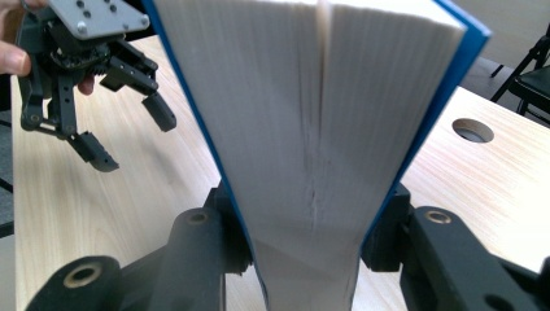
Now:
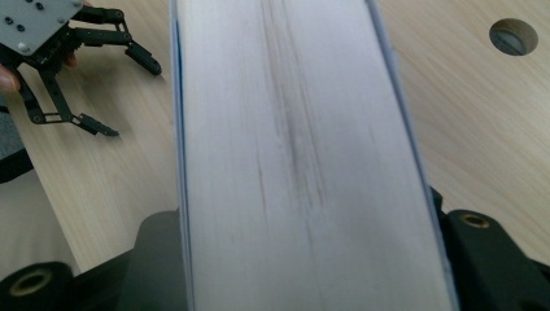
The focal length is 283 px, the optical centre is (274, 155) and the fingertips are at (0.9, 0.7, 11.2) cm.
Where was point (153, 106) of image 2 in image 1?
[154, 165]
